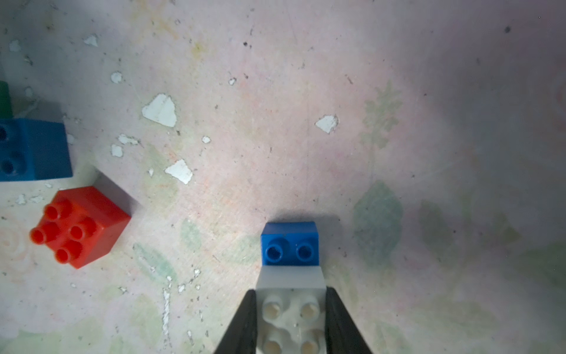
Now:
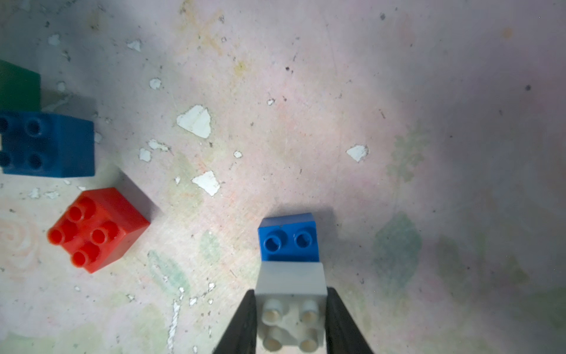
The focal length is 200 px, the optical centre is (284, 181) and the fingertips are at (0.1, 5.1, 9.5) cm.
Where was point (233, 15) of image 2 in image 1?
out of view
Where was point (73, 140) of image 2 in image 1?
[44, 143]
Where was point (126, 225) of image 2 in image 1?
[105, 220]
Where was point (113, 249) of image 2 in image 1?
[94, 244]
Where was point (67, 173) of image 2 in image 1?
[42, 175]
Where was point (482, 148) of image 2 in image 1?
[461, 103]
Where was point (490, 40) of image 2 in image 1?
out of view
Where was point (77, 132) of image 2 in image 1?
[47, 134]
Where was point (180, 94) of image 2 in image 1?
[142, 85]
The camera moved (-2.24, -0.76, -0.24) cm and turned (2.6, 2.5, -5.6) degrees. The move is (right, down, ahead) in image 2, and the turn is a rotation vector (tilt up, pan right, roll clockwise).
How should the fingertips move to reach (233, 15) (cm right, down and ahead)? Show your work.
Match in image 1: out of view, so can't triangulate
Depth: about 11.9 cm
Right of the camera: about -3.1 cm
Down from the camera: about -9.3 cm
Offset = (right, down, depth) - fingertips = (-3.1, -9.3, 11.9) - (0.1, 5.1, 9.5) = (-3.2, -14.4, 2.4) cm
Between the fingers? no
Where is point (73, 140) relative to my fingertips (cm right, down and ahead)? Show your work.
Match in image 1: (44, 143)
Lens distortion: small
Corrected for the turn = (44, 143) rotated by (-2.6, -2.5, 5.6) degrees = (29, 126)
Parallax in x = 29 - 73 = -44 px
Pixels from centre = 29 - 284 = -255 px
Depth = (focal length * move right - pixels from centre * move ahead) / parallax = (200 * (-2.24) - (-255) * (-0.24)) / (-44) = (-448 - 61.2) / (-44) = -509.2 / (-44) = 11.6 cm
Right of the camera: about -12.3 cm
Down from the camera: about -2.2 cm
Offset = (right, down, depth) - fingertips = (-12.3, -2.2, 11.6) - (0.1, 5.1, 9.5) = (-12.4, -7.3, 2.1) cm
Between the fingers? no
